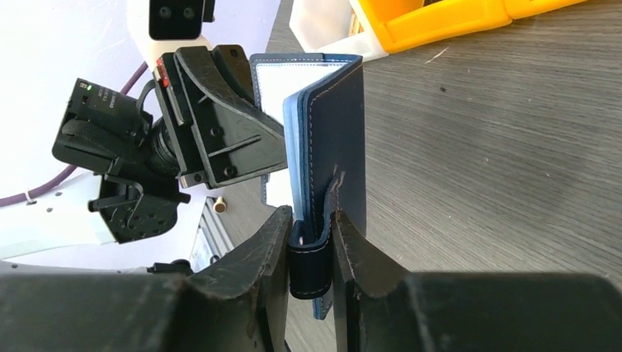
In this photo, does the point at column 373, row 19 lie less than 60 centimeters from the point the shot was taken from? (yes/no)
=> yes
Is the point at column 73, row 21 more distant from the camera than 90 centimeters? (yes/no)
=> no
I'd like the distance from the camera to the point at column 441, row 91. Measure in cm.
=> Roughly 30.9 centimeters from the viewpoint.
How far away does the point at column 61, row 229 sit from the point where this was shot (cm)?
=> That's 33.6 centimeters.
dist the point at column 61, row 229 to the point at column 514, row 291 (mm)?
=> approx 396 millimeters
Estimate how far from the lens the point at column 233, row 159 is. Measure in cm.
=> Approximately 25.3 centimeters.
